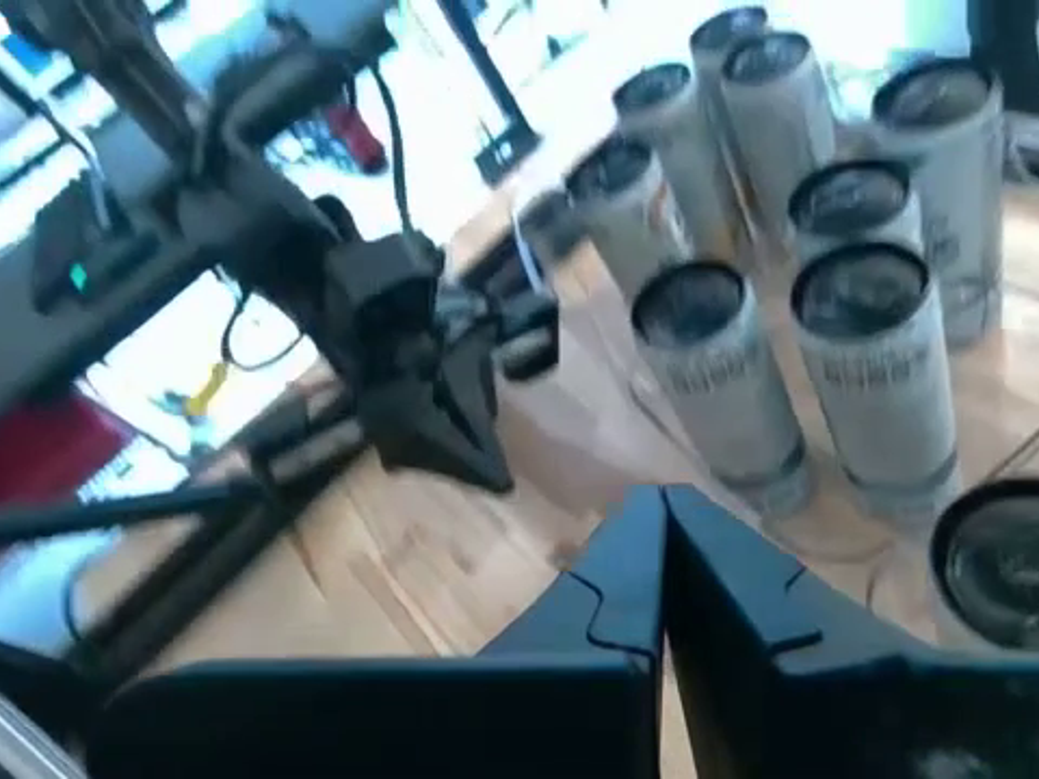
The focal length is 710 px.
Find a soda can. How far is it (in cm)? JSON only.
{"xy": [620, 191], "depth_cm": 39.1}
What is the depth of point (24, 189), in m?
2.282
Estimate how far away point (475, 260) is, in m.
0.703
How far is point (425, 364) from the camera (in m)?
0.366
